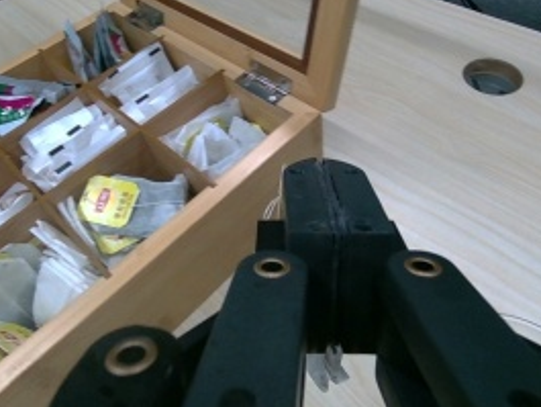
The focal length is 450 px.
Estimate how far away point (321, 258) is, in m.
0.079
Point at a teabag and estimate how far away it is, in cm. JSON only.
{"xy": [84, 68], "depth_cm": 32.0}
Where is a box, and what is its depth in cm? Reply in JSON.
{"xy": [150, 291], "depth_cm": 22.9}
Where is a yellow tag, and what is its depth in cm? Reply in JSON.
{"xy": [109, 199], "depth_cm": 25.8}
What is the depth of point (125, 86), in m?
0.324
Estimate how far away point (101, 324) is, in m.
0.212
